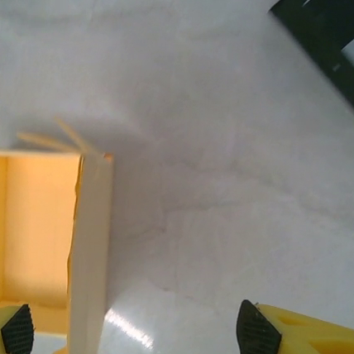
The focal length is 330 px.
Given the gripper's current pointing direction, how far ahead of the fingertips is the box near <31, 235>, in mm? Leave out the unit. 188
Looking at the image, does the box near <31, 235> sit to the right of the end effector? no
